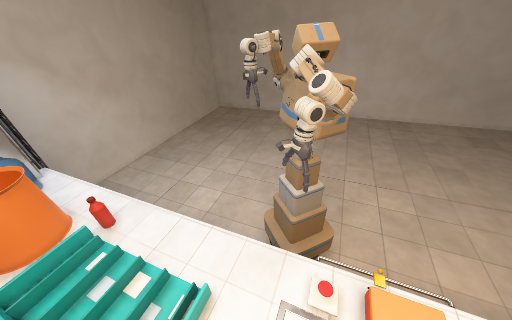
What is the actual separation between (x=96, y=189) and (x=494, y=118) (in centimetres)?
547.7

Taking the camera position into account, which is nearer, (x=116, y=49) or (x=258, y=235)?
(x=258, y=235)

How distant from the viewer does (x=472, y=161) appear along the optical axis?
2.63m

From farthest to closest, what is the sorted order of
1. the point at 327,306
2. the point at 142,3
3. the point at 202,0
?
the point at 202,0, the point at 142,3, the point at 327,306

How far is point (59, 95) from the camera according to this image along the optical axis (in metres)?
2.20

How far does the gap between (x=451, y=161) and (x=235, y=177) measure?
299.4 centimetres

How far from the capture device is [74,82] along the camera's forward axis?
2.31 meters

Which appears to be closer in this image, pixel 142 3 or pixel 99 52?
pixel 99 52

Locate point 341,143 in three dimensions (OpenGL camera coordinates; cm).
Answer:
(143.7, 27.7, -323.2)

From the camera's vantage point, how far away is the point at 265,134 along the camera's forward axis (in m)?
3.67

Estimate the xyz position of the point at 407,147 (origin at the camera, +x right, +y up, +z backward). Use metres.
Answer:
(2.373, 0.196, -3.013)

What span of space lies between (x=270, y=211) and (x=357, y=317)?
128.4cm

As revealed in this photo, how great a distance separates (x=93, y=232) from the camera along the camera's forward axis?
92.8cm

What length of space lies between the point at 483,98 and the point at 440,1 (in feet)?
5.61

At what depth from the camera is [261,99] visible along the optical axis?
467.5 centimetres

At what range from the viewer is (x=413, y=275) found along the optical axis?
151.2 centimetres

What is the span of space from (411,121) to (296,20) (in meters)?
2.92

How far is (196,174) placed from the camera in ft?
9.06

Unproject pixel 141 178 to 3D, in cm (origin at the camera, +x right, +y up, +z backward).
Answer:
(-164.5, -26.6, -276.3)

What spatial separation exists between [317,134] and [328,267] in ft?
2.00

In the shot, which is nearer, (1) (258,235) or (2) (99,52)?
(1) (258,235)

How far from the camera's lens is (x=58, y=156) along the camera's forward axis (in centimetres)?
228.7

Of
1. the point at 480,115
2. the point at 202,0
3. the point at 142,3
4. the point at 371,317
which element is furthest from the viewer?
the point at 202,0
